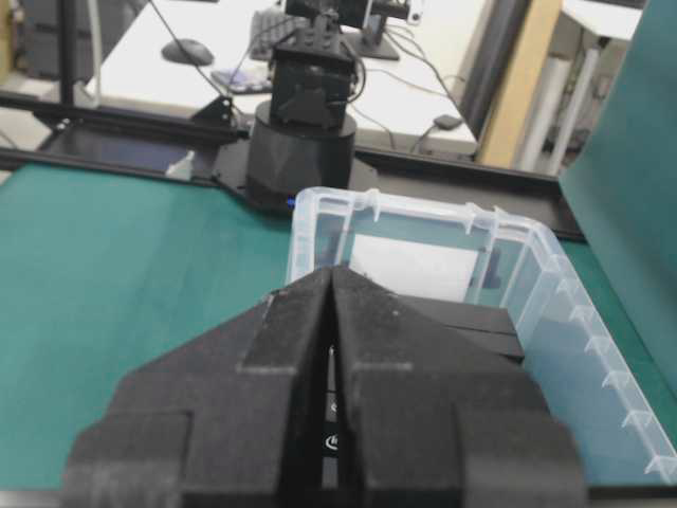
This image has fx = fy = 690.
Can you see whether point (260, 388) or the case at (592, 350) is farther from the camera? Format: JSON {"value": "case at (592, 350)"}
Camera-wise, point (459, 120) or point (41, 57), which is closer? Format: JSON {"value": "point (459, 120)"}
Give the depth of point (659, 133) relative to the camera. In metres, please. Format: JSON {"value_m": 0.718}
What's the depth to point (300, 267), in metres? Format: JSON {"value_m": 0.412}
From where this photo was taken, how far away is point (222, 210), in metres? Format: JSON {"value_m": 0.772}
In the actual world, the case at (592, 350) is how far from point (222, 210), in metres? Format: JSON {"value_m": 0.484}
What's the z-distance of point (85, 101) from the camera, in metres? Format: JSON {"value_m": 0.955}
